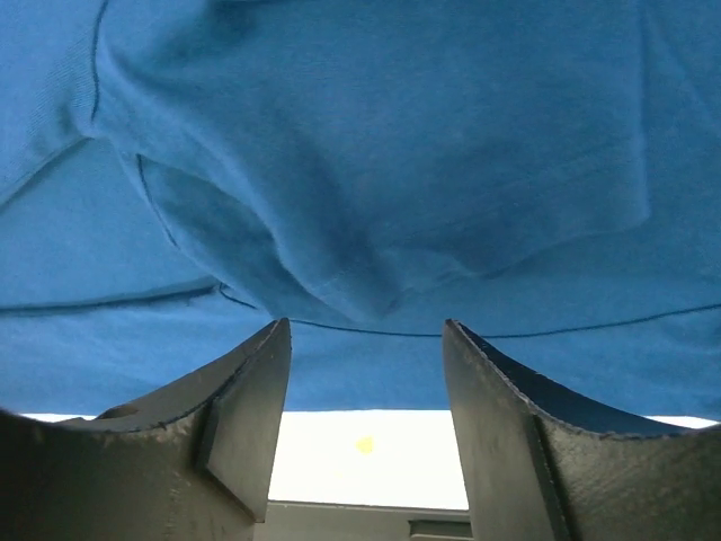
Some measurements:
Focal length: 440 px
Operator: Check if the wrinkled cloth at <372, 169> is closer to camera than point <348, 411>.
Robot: yes
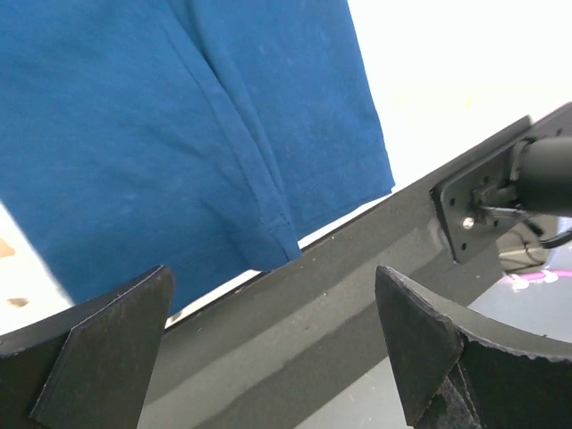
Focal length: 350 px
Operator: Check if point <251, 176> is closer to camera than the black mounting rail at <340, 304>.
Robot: yes
